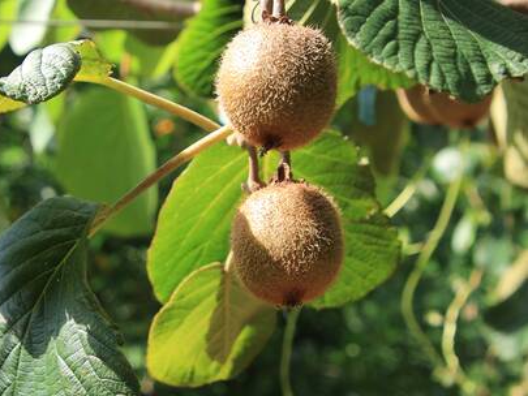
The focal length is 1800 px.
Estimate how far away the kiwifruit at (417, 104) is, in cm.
96.3
